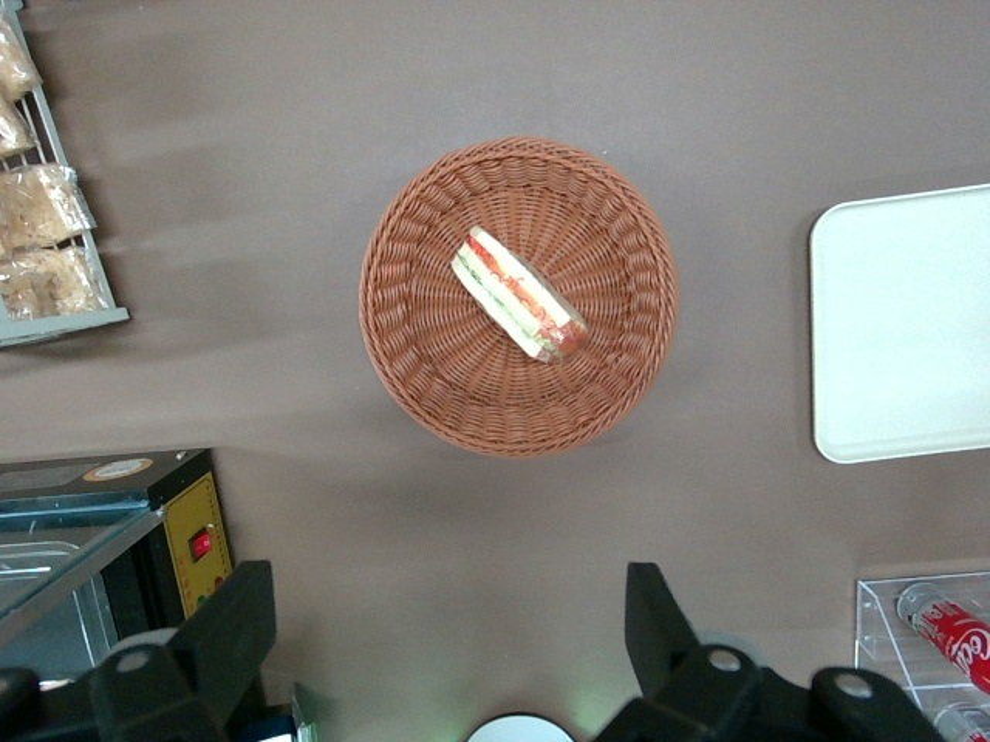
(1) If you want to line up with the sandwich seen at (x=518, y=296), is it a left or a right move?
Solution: right
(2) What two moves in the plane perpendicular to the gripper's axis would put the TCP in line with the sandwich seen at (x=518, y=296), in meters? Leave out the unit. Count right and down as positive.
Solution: (0.031, -0.064)
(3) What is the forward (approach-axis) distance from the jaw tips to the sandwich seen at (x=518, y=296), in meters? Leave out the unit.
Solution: 0.362
